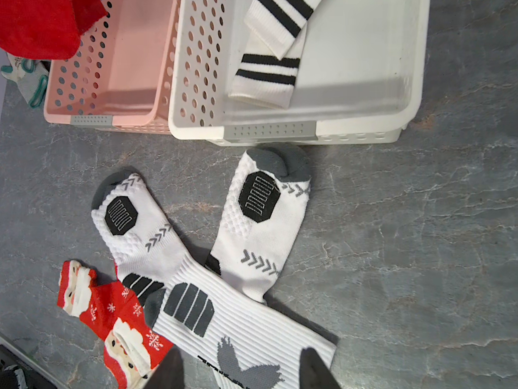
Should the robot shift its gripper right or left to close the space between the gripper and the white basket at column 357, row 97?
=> right
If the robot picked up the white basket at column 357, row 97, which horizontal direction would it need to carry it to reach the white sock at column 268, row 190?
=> left
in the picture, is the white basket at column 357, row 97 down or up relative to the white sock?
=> up
